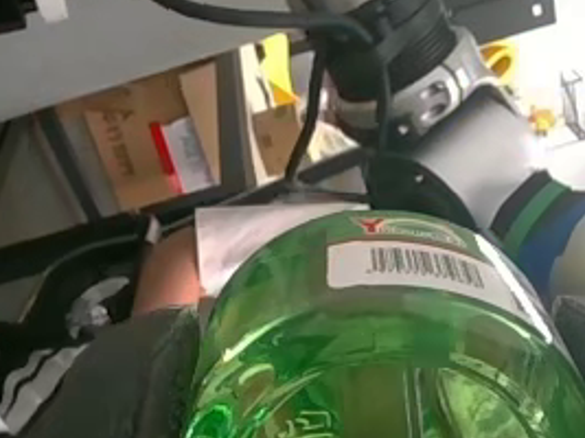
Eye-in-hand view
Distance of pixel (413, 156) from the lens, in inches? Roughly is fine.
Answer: About 15 in
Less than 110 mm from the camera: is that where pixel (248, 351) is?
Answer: Yes
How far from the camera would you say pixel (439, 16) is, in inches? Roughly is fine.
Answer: About 14 in
